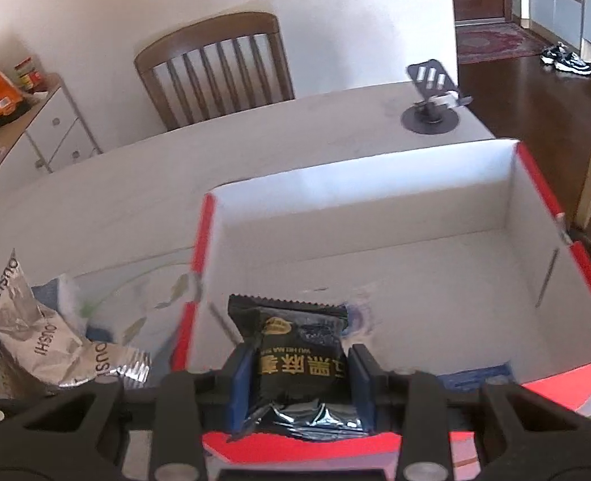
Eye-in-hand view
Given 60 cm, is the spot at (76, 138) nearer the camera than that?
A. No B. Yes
A. No
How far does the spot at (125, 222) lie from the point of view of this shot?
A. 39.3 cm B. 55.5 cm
B. 55.5 cm
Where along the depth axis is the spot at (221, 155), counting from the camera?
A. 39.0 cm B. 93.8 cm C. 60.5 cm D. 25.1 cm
C. 60.5 cm
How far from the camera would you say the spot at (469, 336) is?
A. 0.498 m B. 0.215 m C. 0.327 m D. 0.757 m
C. 0.327 m
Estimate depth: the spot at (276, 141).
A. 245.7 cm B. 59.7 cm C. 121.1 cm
B. 59.7 cm
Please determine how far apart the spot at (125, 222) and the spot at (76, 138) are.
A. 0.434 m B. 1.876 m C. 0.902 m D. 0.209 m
C. 0.902 m
